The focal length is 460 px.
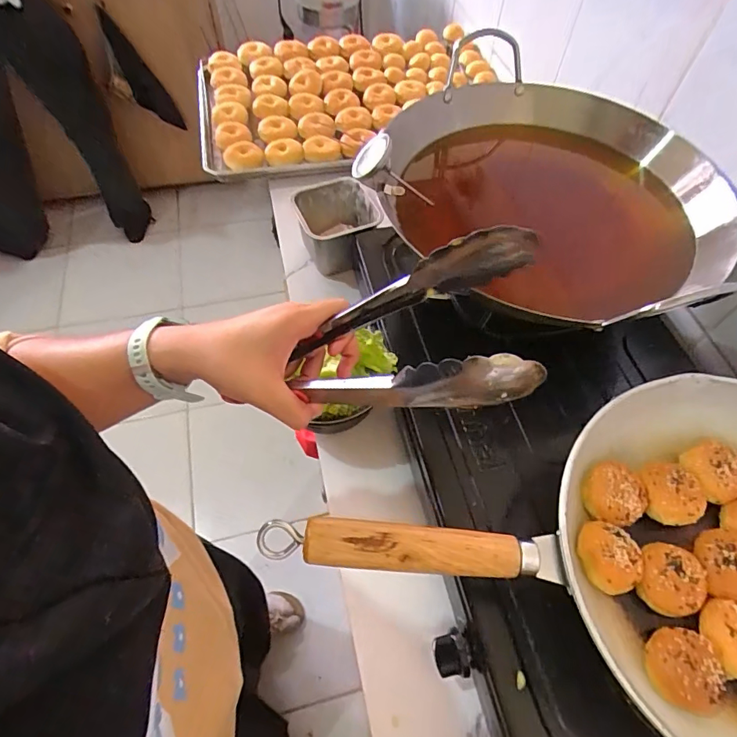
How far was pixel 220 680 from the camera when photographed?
33.3 cm

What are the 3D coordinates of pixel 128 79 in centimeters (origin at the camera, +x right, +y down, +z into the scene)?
(-76.4, -92.1, 147.9)

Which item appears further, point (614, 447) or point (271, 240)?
point (271, 240)

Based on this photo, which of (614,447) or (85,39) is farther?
(85,39)

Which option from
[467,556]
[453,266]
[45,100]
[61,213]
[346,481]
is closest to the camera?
[453,266]

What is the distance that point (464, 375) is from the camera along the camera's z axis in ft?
0.783

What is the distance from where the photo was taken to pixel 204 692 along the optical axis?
306mm

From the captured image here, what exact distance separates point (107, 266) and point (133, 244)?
0.121m

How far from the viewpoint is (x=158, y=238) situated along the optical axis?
1.741m

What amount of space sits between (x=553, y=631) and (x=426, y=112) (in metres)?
0.669

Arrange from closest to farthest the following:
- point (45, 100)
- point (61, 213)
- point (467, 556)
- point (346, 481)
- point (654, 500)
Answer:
point (467, 556) → point (654, 500) → point (346, 481) → point (45, 100) → point (61, 213)

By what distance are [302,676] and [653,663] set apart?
35.58 inches

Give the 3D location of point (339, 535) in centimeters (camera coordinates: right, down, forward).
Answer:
(-2.0, 11.5, 31.9)

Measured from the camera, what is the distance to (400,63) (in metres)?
0.946

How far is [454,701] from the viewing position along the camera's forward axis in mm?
447

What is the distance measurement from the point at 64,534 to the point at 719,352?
2.261 ft

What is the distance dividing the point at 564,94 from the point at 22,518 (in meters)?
0.696

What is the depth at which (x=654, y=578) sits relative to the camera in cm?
37.4

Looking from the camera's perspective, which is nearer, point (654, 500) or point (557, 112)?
point (654, 500)

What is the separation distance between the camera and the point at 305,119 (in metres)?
0.883

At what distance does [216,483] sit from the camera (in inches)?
60.43

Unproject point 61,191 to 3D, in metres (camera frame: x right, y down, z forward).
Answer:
(-1.032, -0.596, 1.560)

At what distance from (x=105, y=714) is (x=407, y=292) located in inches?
10.24
